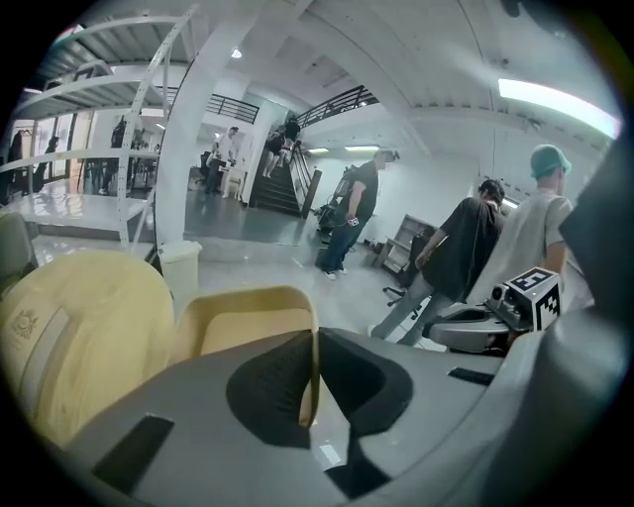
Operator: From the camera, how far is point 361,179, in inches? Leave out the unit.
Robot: 58
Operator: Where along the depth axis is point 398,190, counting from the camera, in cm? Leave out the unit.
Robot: 301
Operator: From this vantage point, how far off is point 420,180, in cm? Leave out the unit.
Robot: 262
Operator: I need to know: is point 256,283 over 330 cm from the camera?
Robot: No.
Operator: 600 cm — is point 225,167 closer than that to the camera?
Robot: Yes.
